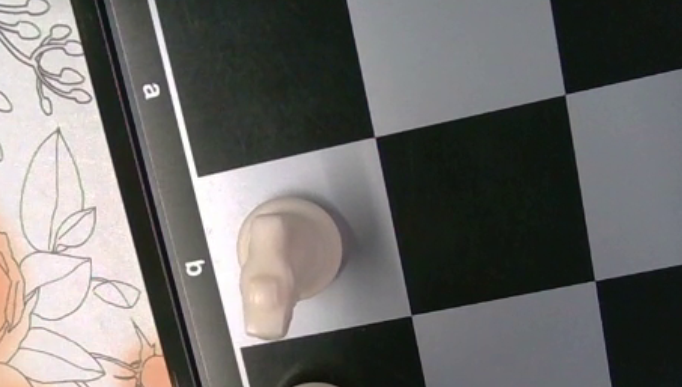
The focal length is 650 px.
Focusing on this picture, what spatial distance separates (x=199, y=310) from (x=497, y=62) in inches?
2.63

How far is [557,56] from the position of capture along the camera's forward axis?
0.109 metres

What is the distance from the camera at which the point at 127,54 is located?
11.3 centimetres

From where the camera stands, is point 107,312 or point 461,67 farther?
point 107,312

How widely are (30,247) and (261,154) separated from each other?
0.059 meters

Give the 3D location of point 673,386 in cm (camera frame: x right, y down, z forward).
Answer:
(5.8, 3.3, 11.1)

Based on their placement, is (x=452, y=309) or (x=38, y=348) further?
(x=38, y=348)

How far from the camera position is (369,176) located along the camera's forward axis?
0.367 feet

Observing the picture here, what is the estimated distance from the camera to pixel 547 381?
0.369 ft

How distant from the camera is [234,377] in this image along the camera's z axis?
116 mm

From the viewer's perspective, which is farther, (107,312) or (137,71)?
(107,312)

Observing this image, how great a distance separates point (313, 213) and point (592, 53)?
0.052m

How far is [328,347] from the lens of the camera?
4.50 inches

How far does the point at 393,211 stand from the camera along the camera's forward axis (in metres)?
0.112

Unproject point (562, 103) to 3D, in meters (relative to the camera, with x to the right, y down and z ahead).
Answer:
(0.036, -0.014, 0.109)

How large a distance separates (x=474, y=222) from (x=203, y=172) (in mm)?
48

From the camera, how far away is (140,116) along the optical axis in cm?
11.4

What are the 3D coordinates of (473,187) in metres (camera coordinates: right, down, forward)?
(0.022, -0.001, 0.111)

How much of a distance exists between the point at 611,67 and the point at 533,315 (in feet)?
0.140

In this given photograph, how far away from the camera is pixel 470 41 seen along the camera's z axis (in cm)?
10.9

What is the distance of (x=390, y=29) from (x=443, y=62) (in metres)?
0.010
